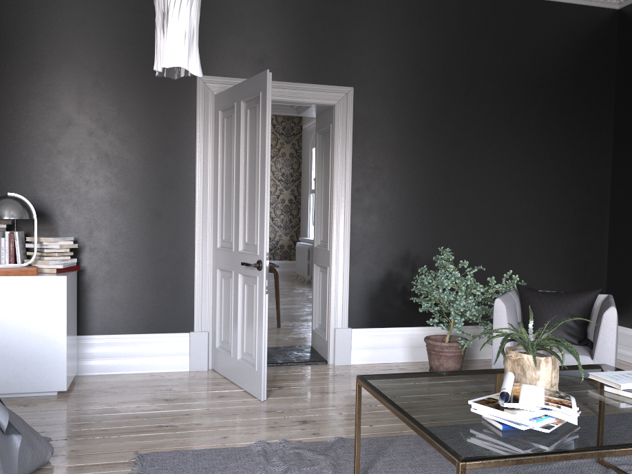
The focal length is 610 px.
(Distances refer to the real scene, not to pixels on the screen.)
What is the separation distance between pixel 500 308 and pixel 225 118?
8.72 ft

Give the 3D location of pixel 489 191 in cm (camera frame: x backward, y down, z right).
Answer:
(-594, -44, 169)

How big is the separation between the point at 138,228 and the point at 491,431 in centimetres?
372

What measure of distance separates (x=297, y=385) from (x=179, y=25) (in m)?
3.30

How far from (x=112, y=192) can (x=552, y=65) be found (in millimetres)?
4351

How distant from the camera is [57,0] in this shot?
495 cm

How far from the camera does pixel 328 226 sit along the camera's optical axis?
5861 millimetres

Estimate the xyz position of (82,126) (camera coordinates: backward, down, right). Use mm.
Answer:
(-5023, -902, -1909)

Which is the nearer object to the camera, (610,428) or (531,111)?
(610,428)

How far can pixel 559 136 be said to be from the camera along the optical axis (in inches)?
240

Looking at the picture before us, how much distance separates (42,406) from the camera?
420cm

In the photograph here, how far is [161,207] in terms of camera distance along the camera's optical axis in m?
5.19

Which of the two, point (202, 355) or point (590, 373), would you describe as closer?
point (590, 373)

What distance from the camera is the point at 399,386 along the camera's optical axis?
2.81 m

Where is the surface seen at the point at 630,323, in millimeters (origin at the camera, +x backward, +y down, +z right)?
(-5965, 850, 3093)

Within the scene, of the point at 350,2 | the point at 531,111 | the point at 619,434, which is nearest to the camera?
the point at 619,434

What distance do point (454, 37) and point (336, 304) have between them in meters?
2.75

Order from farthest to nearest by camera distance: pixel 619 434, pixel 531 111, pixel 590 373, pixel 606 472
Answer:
pixel 531 111
pixel 606 472
pixel 590 373
pixel 619 434

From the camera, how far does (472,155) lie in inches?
232

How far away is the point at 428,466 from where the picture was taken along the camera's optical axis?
3.28 m

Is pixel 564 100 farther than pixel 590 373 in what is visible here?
Yes

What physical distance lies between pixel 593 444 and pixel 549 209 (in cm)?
435

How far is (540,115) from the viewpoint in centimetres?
605
